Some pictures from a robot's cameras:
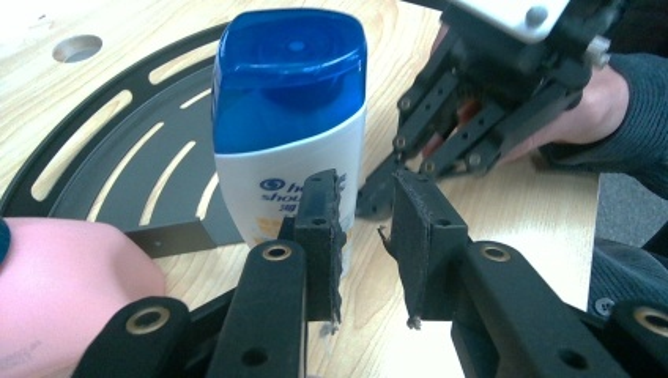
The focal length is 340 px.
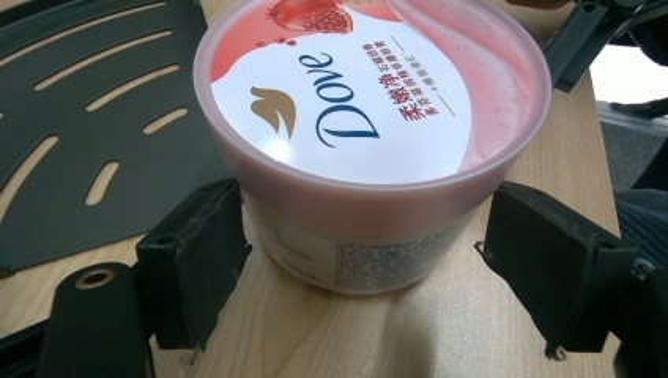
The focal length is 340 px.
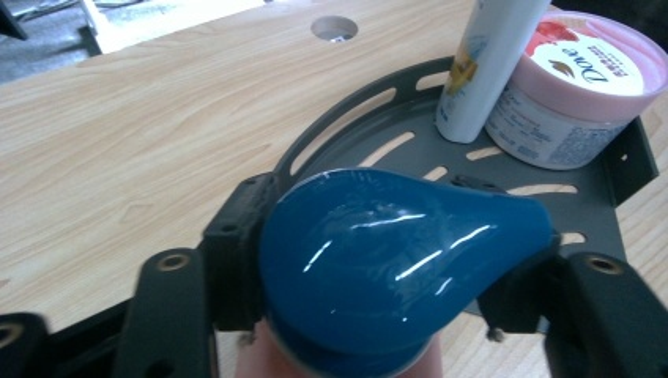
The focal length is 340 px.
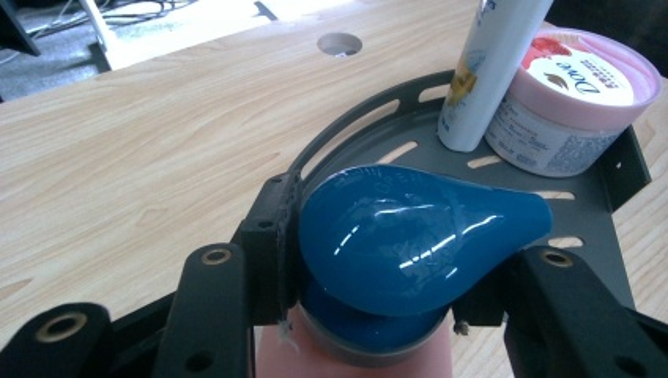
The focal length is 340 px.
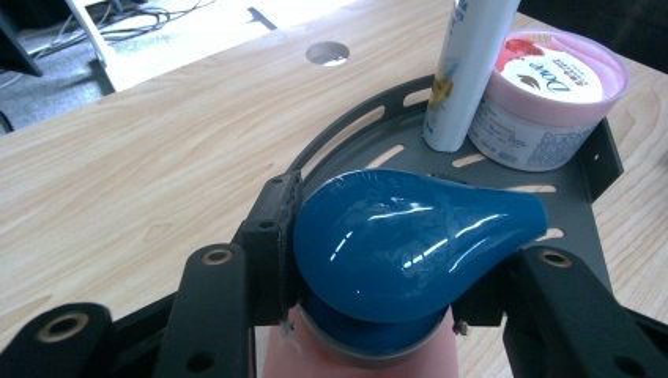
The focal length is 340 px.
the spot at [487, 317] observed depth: 8cm
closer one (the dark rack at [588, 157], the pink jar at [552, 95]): the pink jar
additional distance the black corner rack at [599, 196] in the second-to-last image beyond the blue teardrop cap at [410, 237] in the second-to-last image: 18cm
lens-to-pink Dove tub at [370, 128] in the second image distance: 7cm
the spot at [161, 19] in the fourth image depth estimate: 157cm
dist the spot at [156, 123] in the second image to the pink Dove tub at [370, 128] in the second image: 15cm
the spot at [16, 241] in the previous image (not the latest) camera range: 22cm
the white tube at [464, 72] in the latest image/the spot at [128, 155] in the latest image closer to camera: the white tube at [464, 72] in the latest image
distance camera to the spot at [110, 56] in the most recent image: 139cm
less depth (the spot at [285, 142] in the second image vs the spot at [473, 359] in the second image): the spot at [285, 142] in the second image
